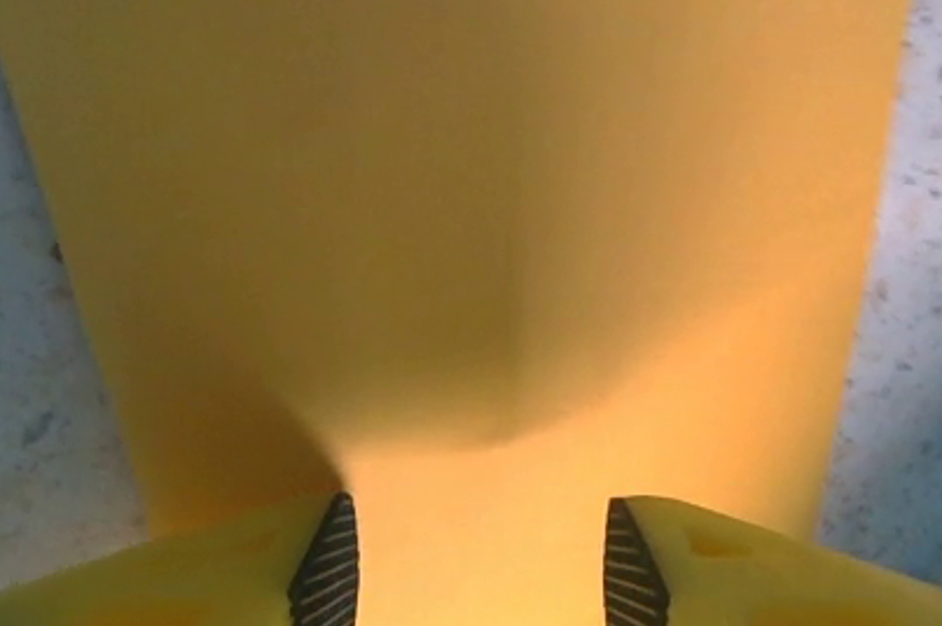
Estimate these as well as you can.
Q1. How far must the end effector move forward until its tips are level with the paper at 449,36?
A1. 1.1cm

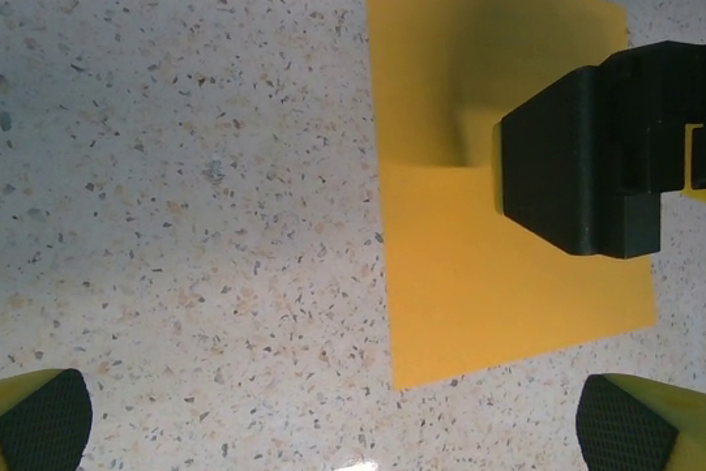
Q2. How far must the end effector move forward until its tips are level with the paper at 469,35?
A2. 19.0cm

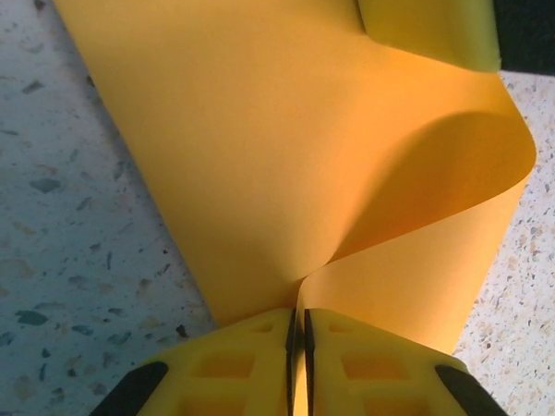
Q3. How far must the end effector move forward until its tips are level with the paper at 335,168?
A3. 1.6cm

